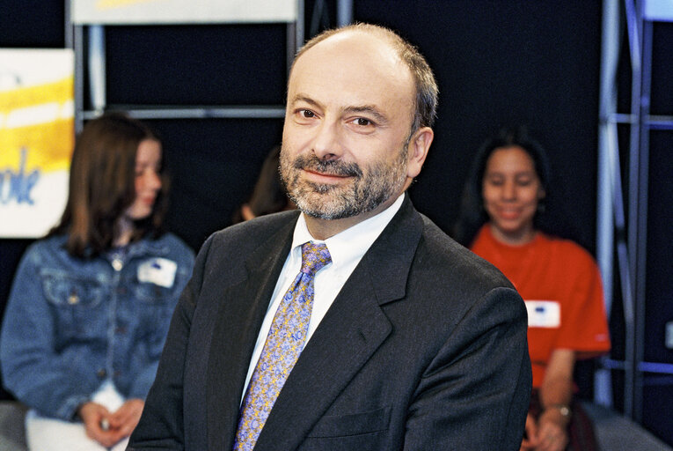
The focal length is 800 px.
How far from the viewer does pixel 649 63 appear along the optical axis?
377 cm

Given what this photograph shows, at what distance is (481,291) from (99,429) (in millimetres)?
1874

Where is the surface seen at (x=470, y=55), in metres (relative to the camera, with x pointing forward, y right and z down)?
(3.86, 0.64, -0.82)

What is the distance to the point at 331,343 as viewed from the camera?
1396mm

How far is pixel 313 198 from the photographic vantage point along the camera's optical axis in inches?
57.5

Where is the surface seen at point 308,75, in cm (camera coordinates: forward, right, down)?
(145, -5, -27)

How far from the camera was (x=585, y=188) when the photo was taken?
152 inches

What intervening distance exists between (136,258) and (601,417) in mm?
2176

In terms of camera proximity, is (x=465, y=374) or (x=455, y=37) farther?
(x=455, y=37)

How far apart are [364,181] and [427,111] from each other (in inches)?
9.3

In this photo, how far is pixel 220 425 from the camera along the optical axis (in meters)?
1.43

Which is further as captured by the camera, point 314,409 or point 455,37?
point 455,37

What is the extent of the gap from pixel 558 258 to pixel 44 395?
6.85ft

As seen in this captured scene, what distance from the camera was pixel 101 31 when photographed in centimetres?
390

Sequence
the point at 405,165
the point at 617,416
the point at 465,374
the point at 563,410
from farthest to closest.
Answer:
1. the point at 617,416
2. the point at 563,410
3. the point at 405,165
4. the point at 465,374

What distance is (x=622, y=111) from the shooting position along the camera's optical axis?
12.7 feet

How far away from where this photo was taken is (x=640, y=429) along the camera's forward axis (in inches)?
141

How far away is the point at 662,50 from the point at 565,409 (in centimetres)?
184

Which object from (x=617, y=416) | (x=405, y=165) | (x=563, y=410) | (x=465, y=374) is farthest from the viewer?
(x=617, y=416)

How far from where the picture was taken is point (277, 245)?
1.63 m

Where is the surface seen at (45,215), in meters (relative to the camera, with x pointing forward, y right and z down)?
(3.88, -1.41, -0.05)

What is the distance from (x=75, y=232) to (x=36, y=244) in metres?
0.16

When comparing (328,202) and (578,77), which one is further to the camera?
(578,77)
